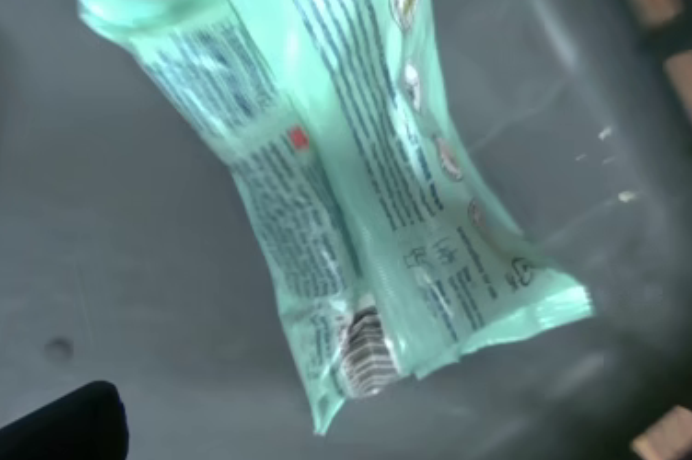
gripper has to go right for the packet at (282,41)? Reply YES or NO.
NO
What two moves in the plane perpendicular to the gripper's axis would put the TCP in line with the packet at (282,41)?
left: 0.032m; up: 0.047m
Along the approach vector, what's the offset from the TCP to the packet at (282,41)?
around 0.065m
